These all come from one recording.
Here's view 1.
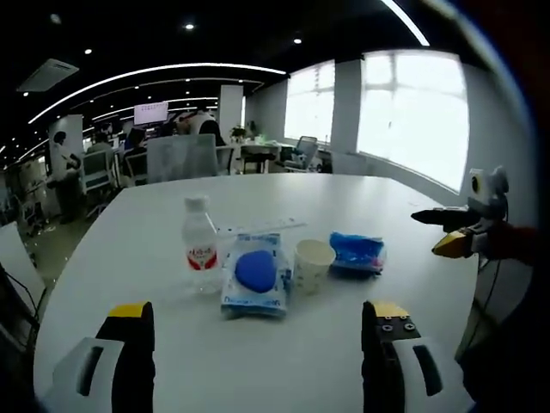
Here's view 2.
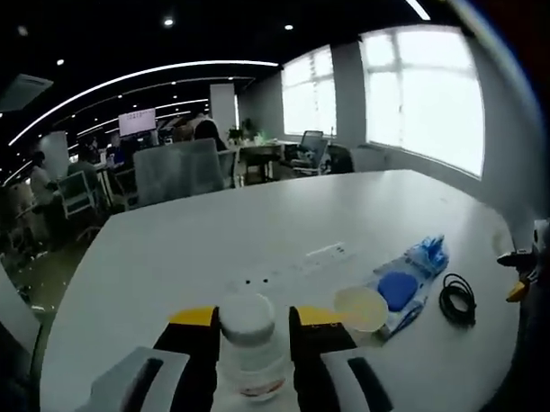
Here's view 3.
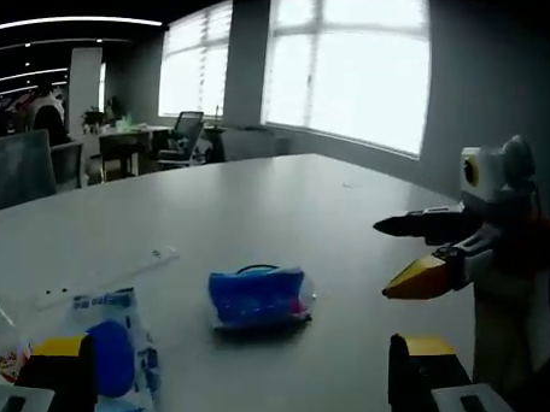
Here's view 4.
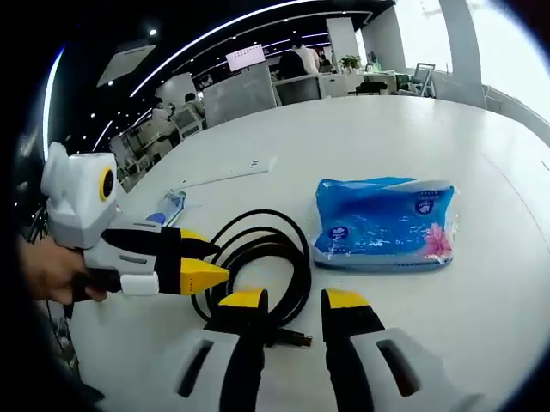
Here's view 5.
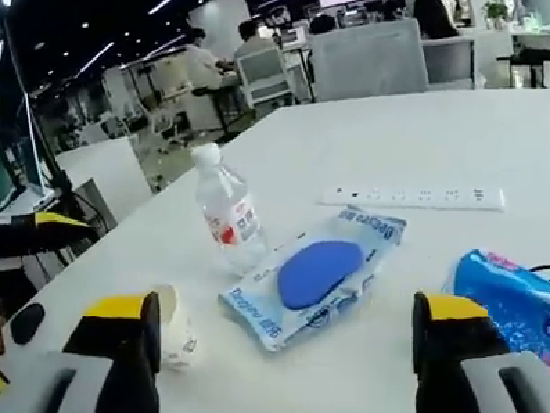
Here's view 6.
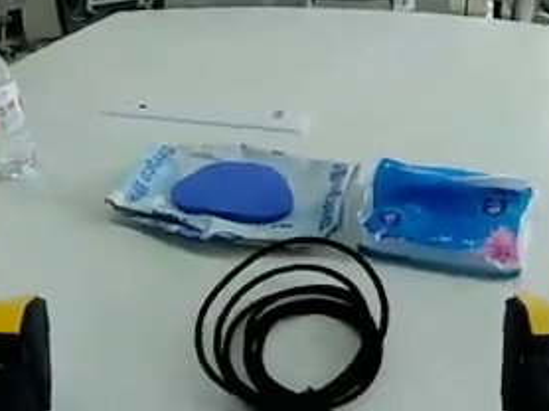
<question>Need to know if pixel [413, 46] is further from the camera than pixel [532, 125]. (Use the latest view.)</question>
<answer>yes</answer>
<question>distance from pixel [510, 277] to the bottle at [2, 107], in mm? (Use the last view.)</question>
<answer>Roughly 537 mm in a straight line.</answer>
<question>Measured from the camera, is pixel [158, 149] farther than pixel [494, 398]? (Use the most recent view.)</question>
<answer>yes</answer>
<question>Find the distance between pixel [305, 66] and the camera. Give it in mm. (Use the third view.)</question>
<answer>Approximately 2276 mm.</answer>
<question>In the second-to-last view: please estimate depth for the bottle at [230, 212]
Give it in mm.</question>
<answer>332 mm from the camera.</answer>
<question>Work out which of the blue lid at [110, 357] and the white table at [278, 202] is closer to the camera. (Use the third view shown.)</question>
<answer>It's the blue lid.</answer>
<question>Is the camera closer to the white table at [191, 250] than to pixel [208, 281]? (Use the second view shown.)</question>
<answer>no</answer>
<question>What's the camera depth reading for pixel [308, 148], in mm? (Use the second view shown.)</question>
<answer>2665 mm from the camera.</answer>
